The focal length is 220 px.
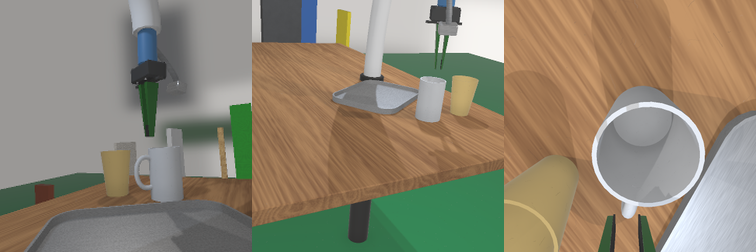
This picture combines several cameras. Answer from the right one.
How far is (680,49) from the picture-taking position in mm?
221

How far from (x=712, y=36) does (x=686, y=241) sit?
241 mm

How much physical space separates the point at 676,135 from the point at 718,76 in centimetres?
8.0

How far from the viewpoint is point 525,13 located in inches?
8.45

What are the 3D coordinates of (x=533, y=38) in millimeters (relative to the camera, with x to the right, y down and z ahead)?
(-99, -90, 221)

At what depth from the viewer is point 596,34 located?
0.218 m

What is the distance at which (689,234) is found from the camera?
0.901 ft

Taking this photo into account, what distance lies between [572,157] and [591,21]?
0.150 m

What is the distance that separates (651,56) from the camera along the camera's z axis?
22.3 centimetres

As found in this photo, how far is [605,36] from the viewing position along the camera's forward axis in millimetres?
219

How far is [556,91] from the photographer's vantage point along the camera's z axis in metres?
0.235

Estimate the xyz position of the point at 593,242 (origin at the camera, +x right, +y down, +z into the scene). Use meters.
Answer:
(-0.047, 0.151, 0.286)

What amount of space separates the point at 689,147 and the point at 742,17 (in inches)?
5.78

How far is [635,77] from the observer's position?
22.9 cm

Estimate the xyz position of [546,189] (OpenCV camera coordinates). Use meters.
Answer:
(-0.069, 0.052, 0.180)

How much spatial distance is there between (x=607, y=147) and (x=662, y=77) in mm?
98

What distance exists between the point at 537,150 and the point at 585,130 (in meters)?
0.062

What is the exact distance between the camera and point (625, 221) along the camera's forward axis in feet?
0.904
